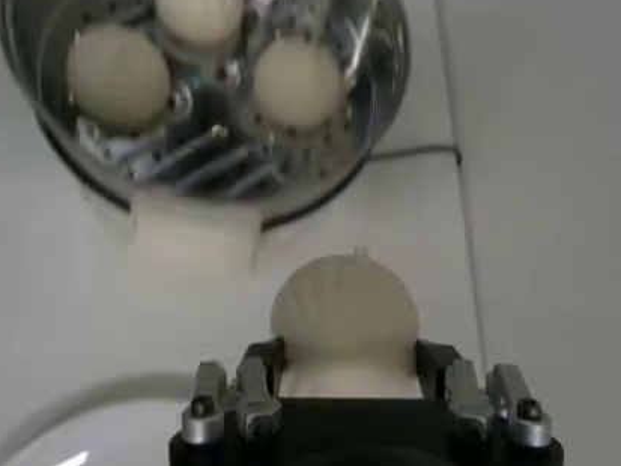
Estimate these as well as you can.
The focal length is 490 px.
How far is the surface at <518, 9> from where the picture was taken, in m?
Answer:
0.696 metres.
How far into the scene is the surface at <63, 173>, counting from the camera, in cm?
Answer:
51.0 centimetres.
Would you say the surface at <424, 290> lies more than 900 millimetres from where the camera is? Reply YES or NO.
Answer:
NO.
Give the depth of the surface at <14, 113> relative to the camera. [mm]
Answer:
517 millimetres.
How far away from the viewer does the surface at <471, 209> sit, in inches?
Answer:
23.1 inches.
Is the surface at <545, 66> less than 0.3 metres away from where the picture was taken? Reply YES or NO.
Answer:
NO.
